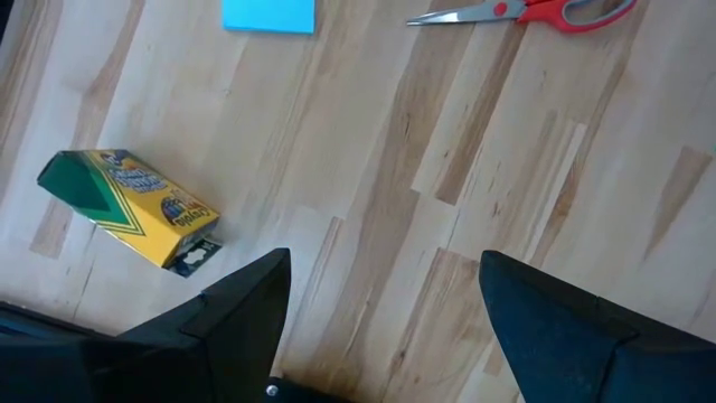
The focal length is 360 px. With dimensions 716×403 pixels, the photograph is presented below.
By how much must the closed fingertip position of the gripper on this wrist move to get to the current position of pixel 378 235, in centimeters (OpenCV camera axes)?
(0.7, 0.9, 22.3)

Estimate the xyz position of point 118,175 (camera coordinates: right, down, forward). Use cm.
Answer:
(-17.6, -2.2, 26.1)

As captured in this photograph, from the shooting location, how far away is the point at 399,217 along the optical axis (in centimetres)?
33.3

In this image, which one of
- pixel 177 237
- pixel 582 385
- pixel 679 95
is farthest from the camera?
pixel 679 95

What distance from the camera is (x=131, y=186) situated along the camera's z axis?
0.851ft

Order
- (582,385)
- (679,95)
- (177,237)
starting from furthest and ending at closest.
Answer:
(679,95) → (177,237) → (582,385)

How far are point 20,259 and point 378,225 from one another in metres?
0.316

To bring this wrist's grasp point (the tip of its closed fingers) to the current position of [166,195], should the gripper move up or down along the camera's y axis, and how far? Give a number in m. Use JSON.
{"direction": "up", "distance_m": 0.027}

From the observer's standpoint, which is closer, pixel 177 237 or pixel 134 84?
pixel 177 237

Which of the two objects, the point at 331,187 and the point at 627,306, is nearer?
the point at 331,187

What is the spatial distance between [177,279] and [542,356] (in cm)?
32.2

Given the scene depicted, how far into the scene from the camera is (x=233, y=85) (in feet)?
1.029

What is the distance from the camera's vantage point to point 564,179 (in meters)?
0.340

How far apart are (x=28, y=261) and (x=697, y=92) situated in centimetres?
63.1

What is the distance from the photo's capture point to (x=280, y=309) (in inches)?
3.73

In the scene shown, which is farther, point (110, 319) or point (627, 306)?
point (627, 306)

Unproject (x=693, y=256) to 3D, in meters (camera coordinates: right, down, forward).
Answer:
(0.330, 0.052, 0.356)

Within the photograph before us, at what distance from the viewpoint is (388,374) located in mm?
343

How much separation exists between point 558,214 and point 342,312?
0.736 ft

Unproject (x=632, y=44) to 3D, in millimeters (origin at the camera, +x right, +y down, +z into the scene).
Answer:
(252, -149, 332)

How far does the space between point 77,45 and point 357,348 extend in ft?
1.182

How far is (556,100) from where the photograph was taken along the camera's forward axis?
0.333m

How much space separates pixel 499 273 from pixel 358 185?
240mm

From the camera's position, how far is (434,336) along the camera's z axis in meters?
0.344

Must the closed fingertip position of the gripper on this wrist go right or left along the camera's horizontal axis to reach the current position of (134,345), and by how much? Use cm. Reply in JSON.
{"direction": "left", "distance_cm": 3.7}

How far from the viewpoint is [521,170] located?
13.25 inches

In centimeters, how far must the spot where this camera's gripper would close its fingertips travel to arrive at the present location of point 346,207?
22.1
